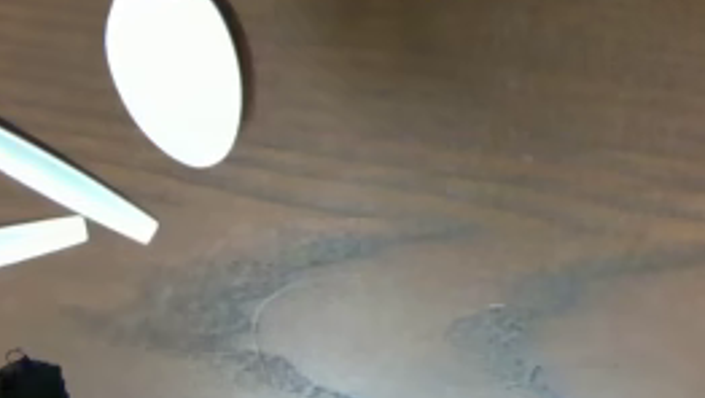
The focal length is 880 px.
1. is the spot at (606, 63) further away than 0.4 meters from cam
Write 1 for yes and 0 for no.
0
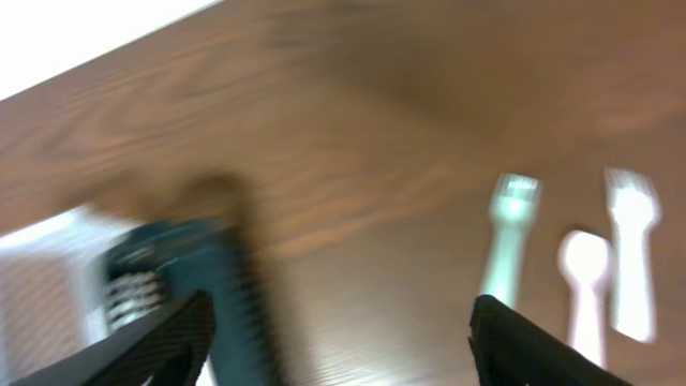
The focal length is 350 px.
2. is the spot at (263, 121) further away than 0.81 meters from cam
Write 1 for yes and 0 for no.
0
